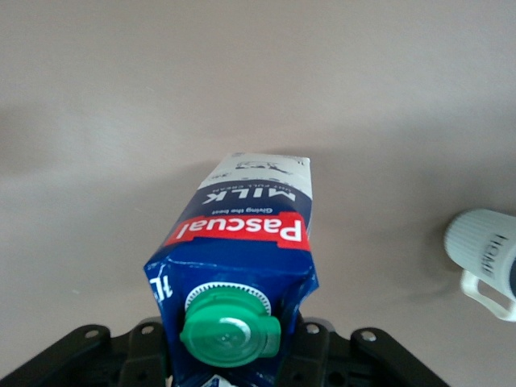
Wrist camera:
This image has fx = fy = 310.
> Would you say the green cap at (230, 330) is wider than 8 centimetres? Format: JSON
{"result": false}
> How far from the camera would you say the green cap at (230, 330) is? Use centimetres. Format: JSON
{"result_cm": 10.6}
